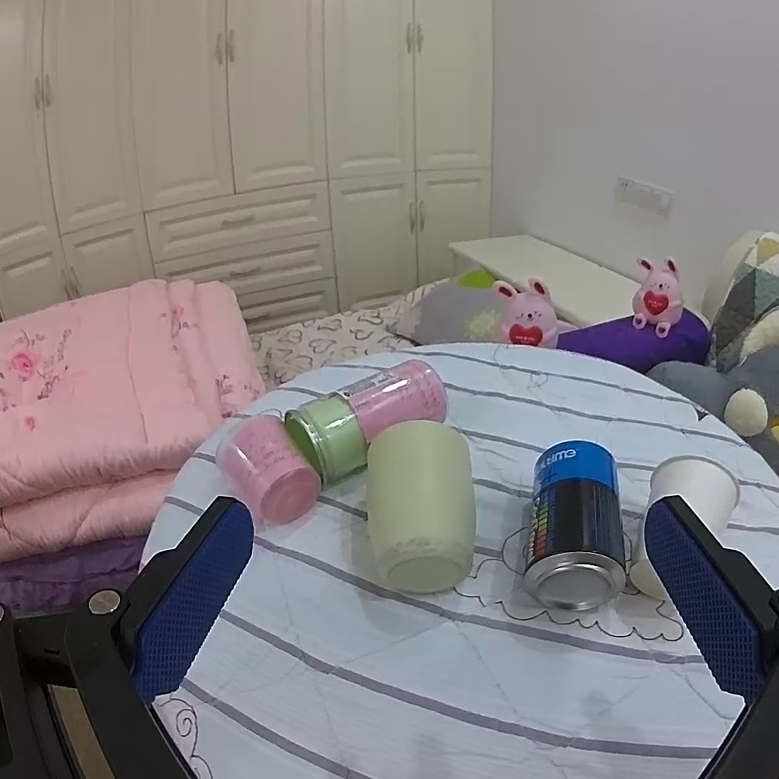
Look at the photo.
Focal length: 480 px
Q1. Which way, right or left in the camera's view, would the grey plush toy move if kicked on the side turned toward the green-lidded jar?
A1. right

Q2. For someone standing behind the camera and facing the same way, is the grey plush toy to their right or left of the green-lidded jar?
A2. right

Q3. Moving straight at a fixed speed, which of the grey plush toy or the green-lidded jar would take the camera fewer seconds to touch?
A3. the green-lidded jar

